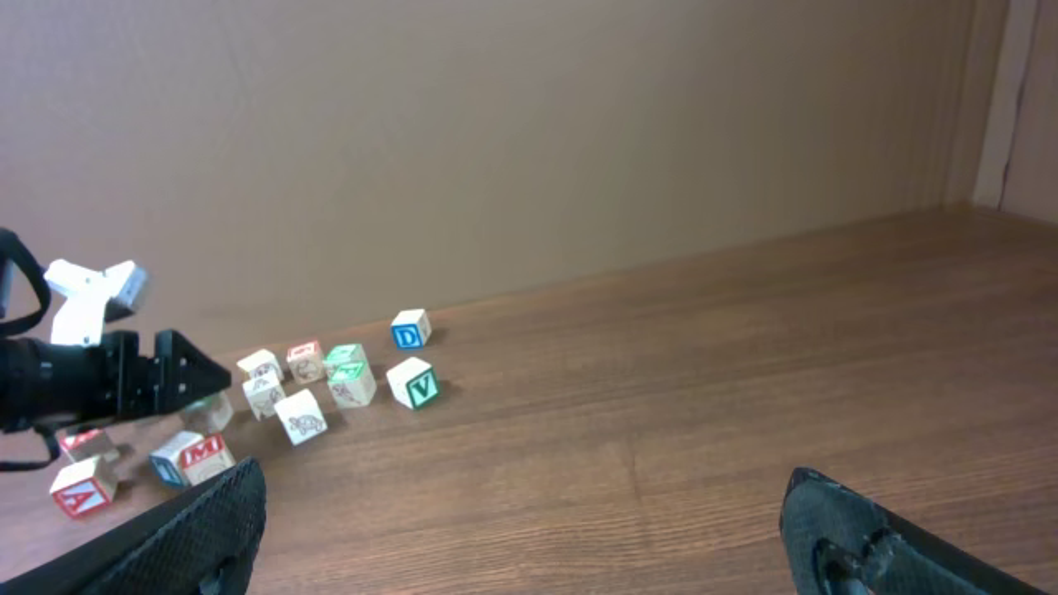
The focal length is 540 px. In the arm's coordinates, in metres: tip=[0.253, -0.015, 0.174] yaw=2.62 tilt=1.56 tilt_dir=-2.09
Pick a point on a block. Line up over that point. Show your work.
Block: pixel (414, 379)
Spot straight below the gripper: below the image
Gap right in the image ≈ -0.125 m
Gap up in the image ≈ 0.302 m
Image right, in the arm's axes = (cos(yaw), sin(yaw)) = (cos(2.62), sin(2.62)) = (-0.867, 0.498)
Image up, in the arm's axes = (-sin(yaw), cos(yaw)) = (-0.498, -0.867)
Move = gap right · image right + gap up · image up = -0.125 · (-0.867, 0.498) + 0.302 · (-0.498, -0.867) = (-0.042, -0.324) m
Target = tip + move = (0.253, -0.015) + (-0.042, -0.324) = (0.211, -0.339) m
Length of the move = √((-0.042)² + (-0.324)²) = 0.327 m
Already lined up (within 0.02 m)? 0.327 ≥ 0.02, so no
